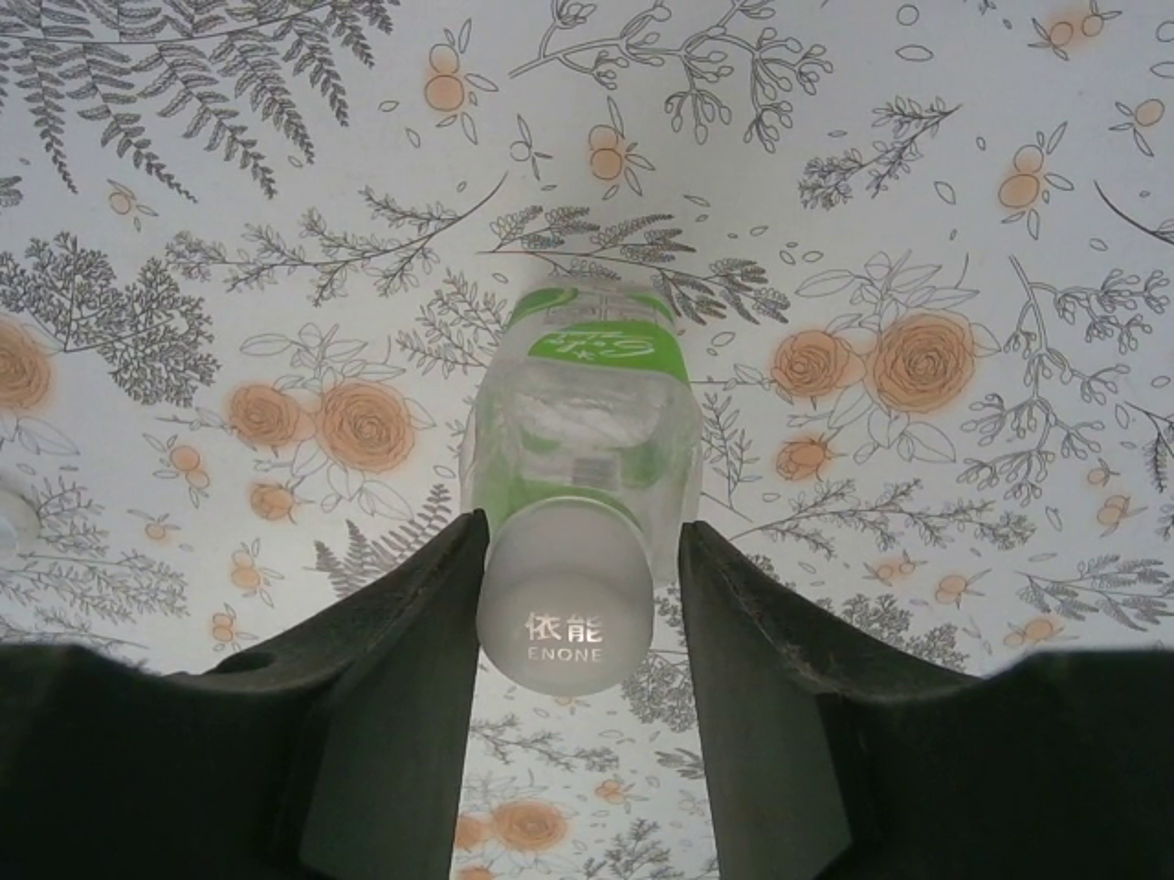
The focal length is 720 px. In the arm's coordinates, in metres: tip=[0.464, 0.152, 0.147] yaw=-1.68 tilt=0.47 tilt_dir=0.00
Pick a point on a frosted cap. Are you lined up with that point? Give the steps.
Frosted cap: pixel (564, 615)
Spot straight below the gripper: (582, 529)
Error right in the picture ≈ -0.002 m
Error up in the picture ≈ -0.002 m
Picture right, in the arm's axes = (cos(yaw), sin(yaw)) = (cos(-1.68), sin(-1.68)) = (-0.109, -0.994)
Picture up, in the arm's axes = (-sin(yaw), cos(yaw)) = (0.994, -0.109)
Move = error right × picture right + error up × picture up = -0.002 × (-0.109, -0.994) + (-0.002) × (0.994, -0.109) = (-0.002, 0.002) m
Target = tip + move = (0.464, 0.152) + (-0.002, 0.002) = (0.462, 0.154) m
Distance to move = √((-0.002)² + 0.002²) = 0.003 m
Lined up (within 0.02 m)? 0.003 < 0.02, so yes
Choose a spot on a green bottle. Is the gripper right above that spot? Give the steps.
Green bottle: pixel (591, 395)
Spot straight below the gripper: (582, 529)
Error right in the picture ≈ 0.001 m
Error up in the picture ≈ 0.022 m
Picture right, in the arm's axes = (cos(yaw), sin(yaw)) = (cos(-1.68), sin(-1.68)) = (-0.109, -0.994)
Picture up, in the arm's axes = (-sin(yaw), cos(yaw)) = (0.994, -0.109)
Move = error right × picture right + error up × picture up = 0.001 × (-0.109, -0.994) + 0.022 × (0.994, -0.109) = (0.022, -0.003) m
Target = tip + move = (0.464, 0.152) + (0.022, -0.003) = (0.486, 0.149) m
Distance to move = √(0.022² + (-0.003)²) = 0.022 m
Lined up (within 0.02 m)? 0.022 ≥ 0.02, so no
